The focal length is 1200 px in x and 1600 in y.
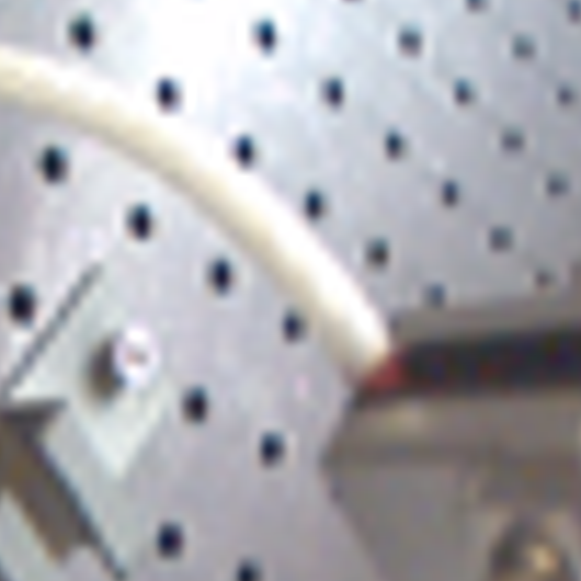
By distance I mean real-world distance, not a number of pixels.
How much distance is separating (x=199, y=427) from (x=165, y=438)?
0.033ft

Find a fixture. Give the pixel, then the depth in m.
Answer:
[17,563], 0.213 m

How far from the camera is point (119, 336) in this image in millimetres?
257

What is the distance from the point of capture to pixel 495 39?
369mm

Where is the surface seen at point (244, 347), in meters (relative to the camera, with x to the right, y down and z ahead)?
(-0.011, 0.010, 0.292)

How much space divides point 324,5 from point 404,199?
4.7 centimetres

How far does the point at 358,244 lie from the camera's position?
1.054 ft

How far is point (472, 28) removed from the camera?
0.362 metres

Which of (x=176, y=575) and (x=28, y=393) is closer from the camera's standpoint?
(x=28, y=393)

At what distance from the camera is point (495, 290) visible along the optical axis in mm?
362

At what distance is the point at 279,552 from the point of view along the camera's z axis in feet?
0.968

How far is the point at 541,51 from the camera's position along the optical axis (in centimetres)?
38.6

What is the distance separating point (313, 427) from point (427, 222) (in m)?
0.063

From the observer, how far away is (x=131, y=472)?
0.874 ft

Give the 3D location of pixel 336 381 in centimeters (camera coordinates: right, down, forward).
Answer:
(1.2, 1.8, 31.1)

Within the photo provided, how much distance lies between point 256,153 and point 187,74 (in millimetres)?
25
